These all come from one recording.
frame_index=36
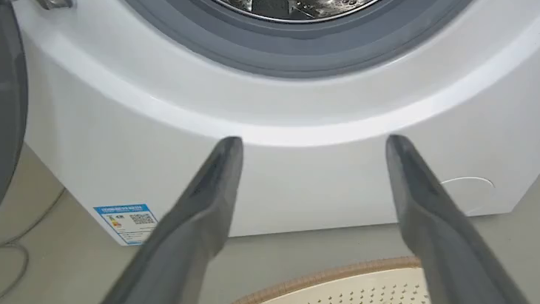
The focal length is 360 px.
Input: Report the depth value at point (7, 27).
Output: Around 27.0 centimetres
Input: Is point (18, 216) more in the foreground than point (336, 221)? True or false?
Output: False
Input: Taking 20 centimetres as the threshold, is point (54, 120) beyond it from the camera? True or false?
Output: True
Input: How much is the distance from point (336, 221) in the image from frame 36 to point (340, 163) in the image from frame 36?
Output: Around 15.0 centimetres
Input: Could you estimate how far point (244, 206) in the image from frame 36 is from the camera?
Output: Around 50.9 centimetres
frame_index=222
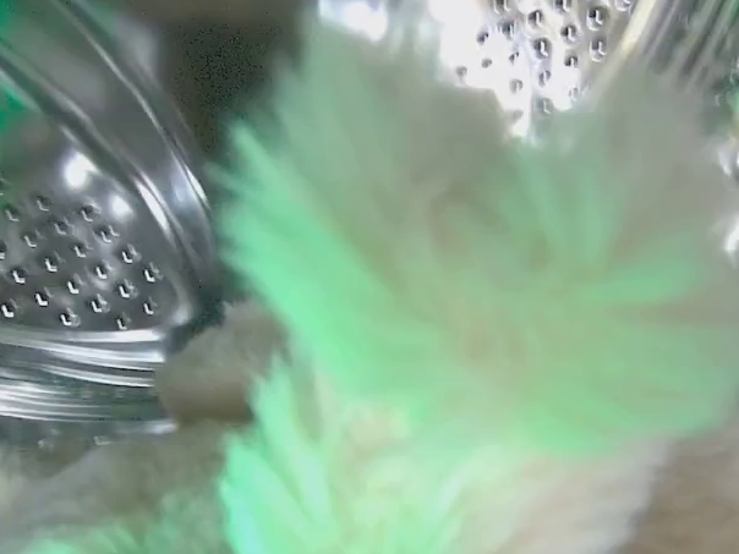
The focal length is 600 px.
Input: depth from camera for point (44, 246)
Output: Around 32.9 centimetres
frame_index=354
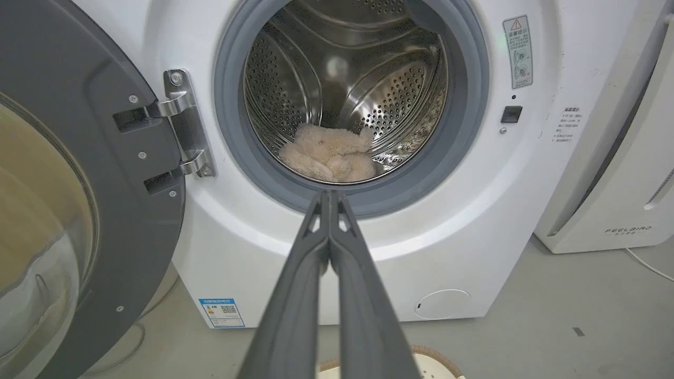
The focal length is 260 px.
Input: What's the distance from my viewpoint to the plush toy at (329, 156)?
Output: Around 51.5 centimetres
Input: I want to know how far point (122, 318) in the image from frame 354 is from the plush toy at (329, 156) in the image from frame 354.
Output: Around 39.5 centimetres
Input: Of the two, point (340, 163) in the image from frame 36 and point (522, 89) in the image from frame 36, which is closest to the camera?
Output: Point (522, 89) in the image from frame 36
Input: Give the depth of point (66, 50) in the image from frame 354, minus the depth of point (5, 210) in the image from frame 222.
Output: -11.5 centimetres
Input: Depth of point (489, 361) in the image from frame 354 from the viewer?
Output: Around 52.0 centimetres
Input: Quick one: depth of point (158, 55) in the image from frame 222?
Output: Around 29.7 centimetres
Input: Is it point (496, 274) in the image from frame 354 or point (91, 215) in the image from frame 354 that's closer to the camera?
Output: Point (91, 215) in the image from frame 354
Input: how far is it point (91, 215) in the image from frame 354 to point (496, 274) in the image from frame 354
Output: Around 61.8 centimetres
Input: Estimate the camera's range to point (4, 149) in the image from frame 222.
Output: Around 30.4 centimetres
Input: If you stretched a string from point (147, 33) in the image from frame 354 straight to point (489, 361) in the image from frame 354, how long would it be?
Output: Around 78.4 centimetres
